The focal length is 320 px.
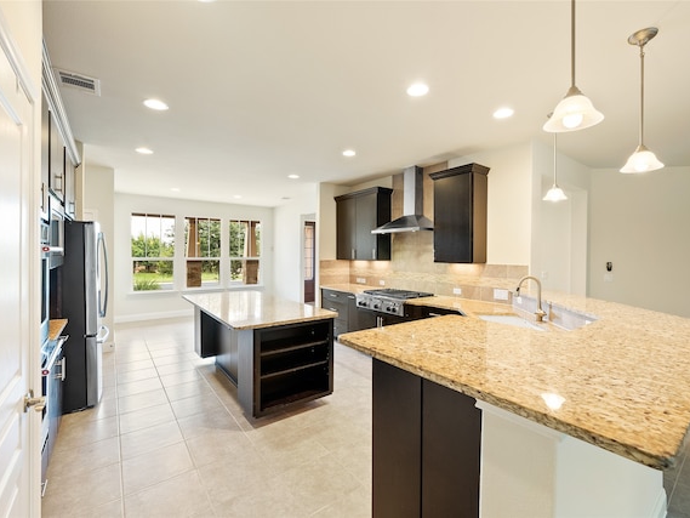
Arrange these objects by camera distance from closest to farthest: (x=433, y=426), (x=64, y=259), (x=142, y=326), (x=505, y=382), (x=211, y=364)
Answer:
(x=505, y=382)
(x=433, y=426)
(x=64, y=259)
(x=211, y=364)
(x=142, y=326)

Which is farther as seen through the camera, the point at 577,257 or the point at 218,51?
the point at 577,257

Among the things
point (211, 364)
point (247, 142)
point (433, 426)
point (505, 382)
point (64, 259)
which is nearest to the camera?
point (505, 382)

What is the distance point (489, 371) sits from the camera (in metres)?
0.92

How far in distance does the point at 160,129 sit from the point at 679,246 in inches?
254

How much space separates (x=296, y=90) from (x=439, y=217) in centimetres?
230

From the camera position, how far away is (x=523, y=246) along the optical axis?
133 inches

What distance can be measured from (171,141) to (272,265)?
5210 mm

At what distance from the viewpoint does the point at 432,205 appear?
4412 millimetres

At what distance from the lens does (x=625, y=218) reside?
444cm

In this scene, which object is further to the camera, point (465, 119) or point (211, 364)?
point (211, 364)

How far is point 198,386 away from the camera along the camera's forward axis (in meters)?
3.46

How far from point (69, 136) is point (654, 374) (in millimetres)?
4275

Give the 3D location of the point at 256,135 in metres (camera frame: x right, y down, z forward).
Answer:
(-0.88, -1.24, 3.26)

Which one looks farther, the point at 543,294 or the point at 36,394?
the point at 543,294

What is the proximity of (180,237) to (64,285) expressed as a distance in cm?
466

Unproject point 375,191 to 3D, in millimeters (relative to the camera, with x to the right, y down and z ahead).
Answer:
(467, -1031, 4904)

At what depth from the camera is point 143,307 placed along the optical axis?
22.1 feet

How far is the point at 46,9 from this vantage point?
1.62 meters

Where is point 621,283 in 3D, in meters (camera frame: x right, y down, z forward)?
(3.92, 0.34, 4.48)

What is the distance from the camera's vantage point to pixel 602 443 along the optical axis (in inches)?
23.4

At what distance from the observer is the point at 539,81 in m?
2.13

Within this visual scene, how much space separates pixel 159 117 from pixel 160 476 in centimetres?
276
